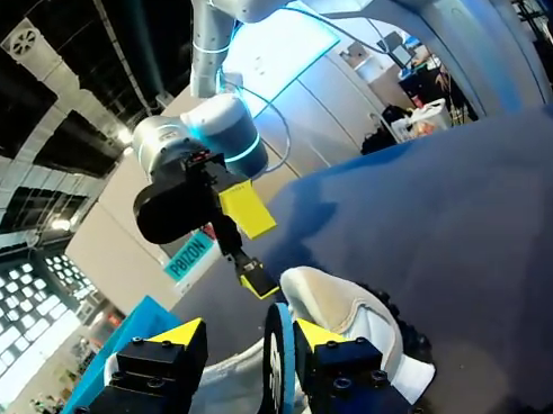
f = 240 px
### Which one is farther, camera-wise: point 259,64 or point 118,210?
point 118,210

### Which one is farther, camera-wise: point 122,317 or point 323,122?
point 122,317

### Which one is farther, camera-wise: point 171,297 or point 95,69?
point 95,69

### Where along the depth axis is point 110,311, counting from the camera in metres? Number only.
2.95

